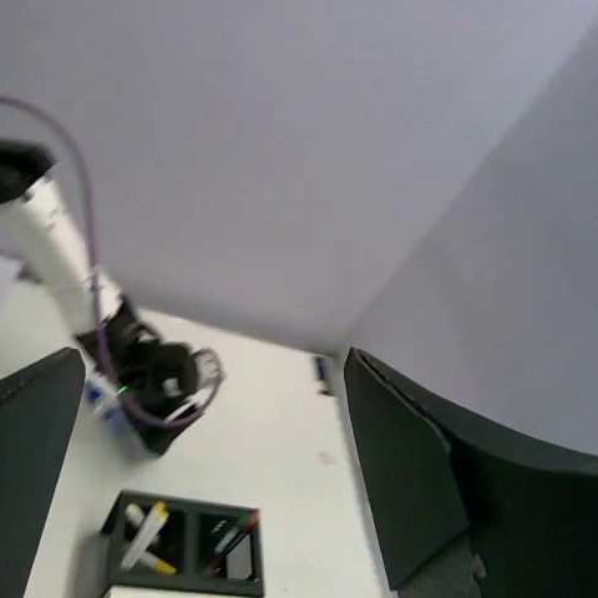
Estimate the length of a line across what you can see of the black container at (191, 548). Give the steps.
Actual span ≈ 19.0 cm
Edge pixels: (110, 538), (260, 548)
Span in the image = √((260 − 110)² + (548 − 538)²) = 150 px
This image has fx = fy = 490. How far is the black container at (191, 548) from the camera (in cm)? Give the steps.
Depth = focal length × actual span / span in the image = 490 × 19.0 / 150 = 62.1 cm
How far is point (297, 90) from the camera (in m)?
0.771
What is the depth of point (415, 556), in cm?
9.5
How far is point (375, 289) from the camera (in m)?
1.068
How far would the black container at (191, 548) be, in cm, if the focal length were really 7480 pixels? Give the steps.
Depth = focal length × actual span / span in the image = 7480 × 19.0 / 150 = 947.5 cm
